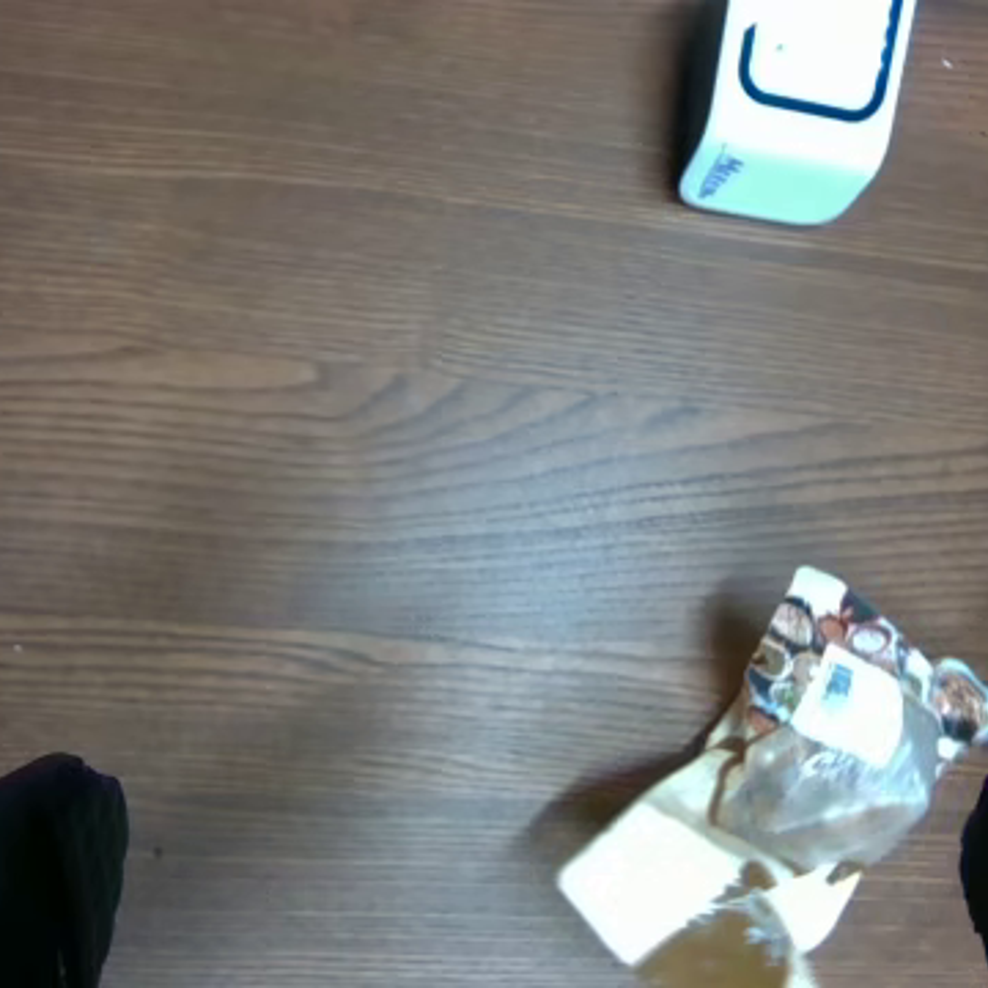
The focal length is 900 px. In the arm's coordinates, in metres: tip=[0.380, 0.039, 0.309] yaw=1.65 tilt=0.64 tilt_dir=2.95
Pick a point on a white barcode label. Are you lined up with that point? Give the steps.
White barcode label: pixel (849, 703)
Where the gripper would land if it went straight down: (391, 681)
Gap right in the image ~ 0.193 m
Gap up in the image ~ -0.006 m
Image right, in the arm's axes = (cos(yaw), sin(yaw)) = (cos(1.65), sin(1.65)) = (-0.079, 0.997)
Image up, in the arm's axes = (-sin(yaw), cos(yaw)) = (-0.997, -0.079)
Move = gap right * image right + gap up * image up = 0.193 * (-0.079, 0.997) + (-0.006) * (-0.997, -0.079) = (-0.009, 0.193) m
Target = tip + move = (0.380, 0.039) + (-0.009, 0.193) = (0.371, 0.232) m
Distance to move = sqrt((-0.009)**2 + 0.193**2) = 0.193 m
Lined up (within 0.02 m)? 0.193 >= 0.02, so no
